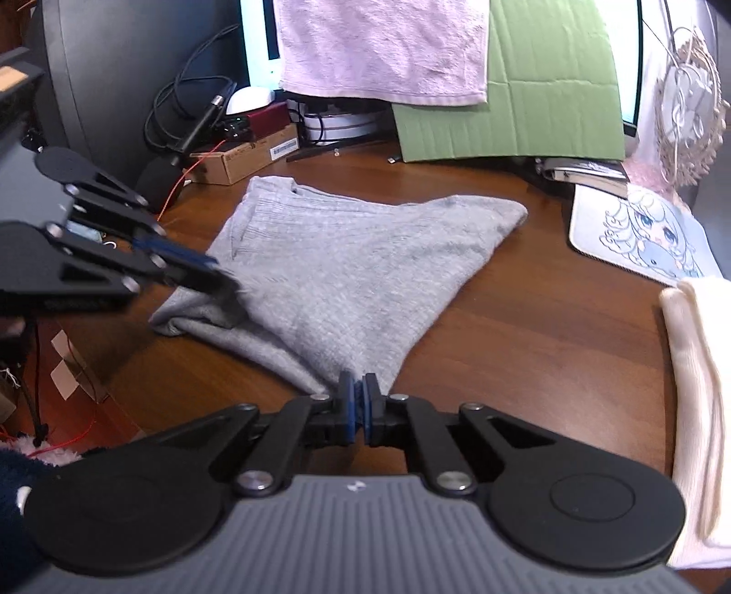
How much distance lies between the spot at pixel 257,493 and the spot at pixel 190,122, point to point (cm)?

57.4

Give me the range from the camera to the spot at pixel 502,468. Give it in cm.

6.1

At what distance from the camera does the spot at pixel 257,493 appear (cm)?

5.3

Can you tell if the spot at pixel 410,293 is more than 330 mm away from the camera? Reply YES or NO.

NO

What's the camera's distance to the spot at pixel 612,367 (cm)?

17.1

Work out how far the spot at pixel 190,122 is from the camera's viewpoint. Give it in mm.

452

